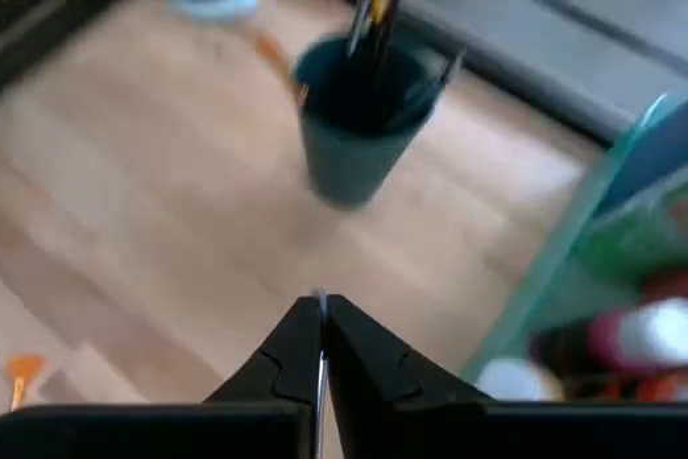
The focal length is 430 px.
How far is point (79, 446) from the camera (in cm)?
3.5
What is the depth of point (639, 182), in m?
0.269
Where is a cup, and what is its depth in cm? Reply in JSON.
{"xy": [345, 111], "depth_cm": 28.6}
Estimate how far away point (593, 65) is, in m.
0.383
